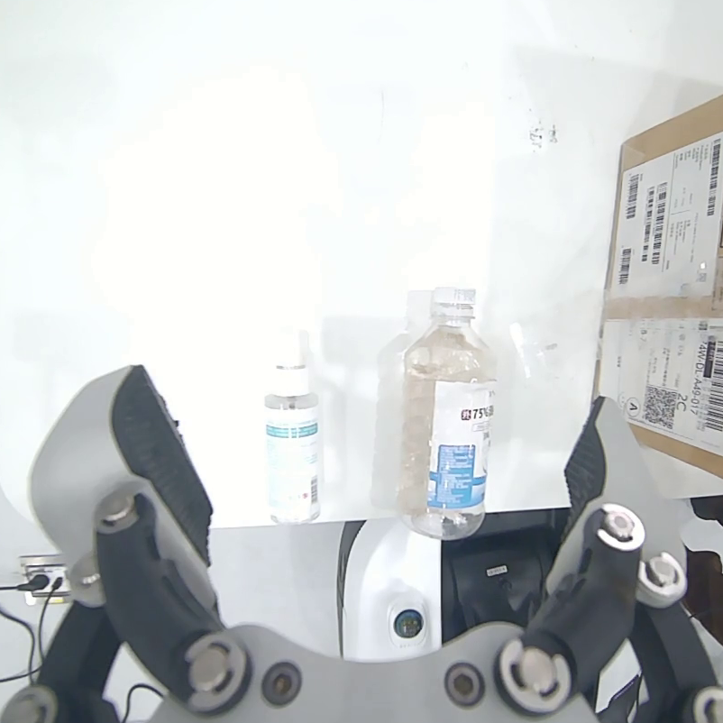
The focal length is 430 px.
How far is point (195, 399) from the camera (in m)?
0.321
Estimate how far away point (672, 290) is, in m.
0.292
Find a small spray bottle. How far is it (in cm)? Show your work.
Pixel: (291, 407)
Edges: (289, 331), (295, 522)
Span in pixels = √((295 - 289)² + (522 - 331)²) = 191 px
Real span ≈ 14.0 cm
Distance = focal length × real span / span in pixels = 430 × 14.0 / 191 = 31.5 cm
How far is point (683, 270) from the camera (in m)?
0.282
